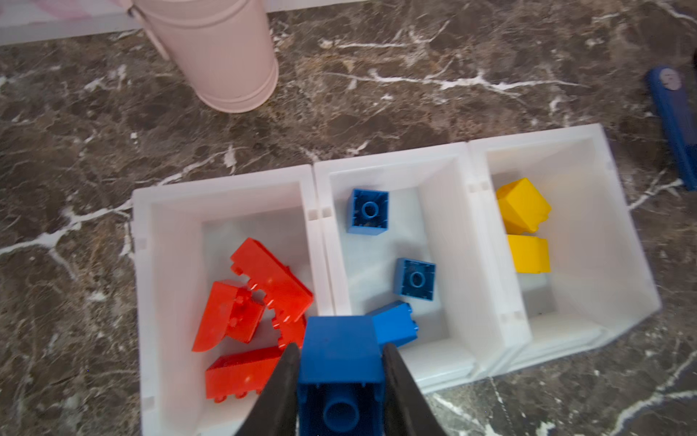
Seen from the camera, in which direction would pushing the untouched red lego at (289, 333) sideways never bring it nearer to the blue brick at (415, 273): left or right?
left
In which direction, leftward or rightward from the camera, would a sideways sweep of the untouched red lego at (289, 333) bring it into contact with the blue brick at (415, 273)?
rightward
